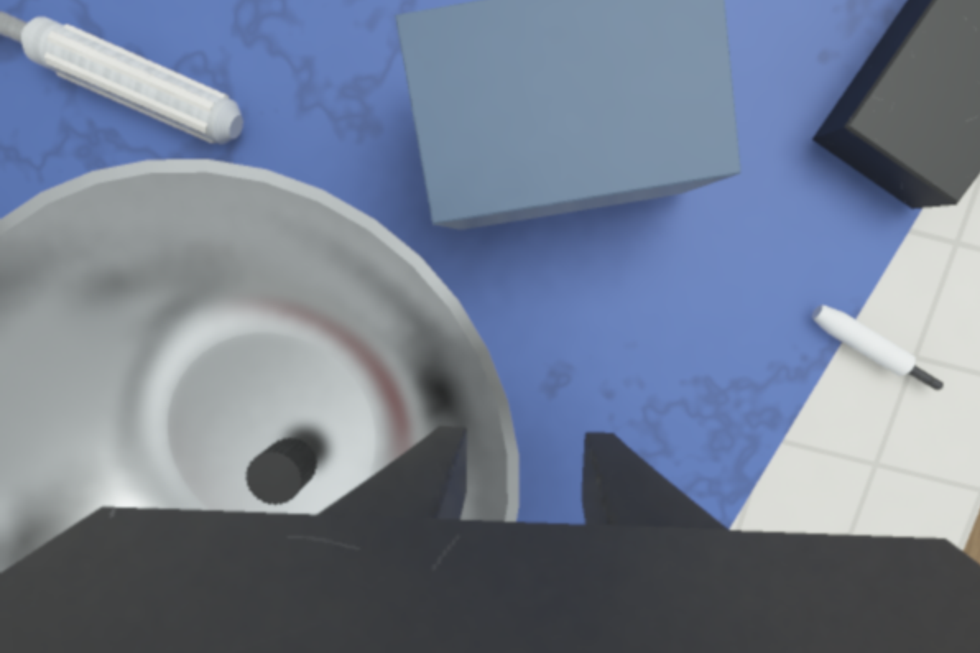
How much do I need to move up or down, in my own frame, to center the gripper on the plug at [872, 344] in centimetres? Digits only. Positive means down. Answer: -1.6
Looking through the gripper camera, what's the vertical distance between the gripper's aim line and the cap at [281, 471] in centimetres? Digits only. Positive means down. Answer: 2.2
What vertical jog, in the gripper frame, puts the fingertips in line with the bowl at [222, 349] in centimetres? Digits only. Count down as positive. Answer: -1.3
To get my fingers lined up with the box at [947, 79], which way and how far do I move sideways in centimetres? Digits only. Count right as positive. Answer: 11.3
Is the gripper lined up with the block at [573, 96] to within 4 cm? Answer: no
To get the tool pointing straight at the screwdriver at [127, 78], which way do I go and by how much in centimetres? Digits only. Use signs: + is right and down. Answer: -11.4, -9.3
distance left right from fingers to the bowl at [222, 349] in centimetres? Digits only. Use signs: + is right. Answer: -9.9
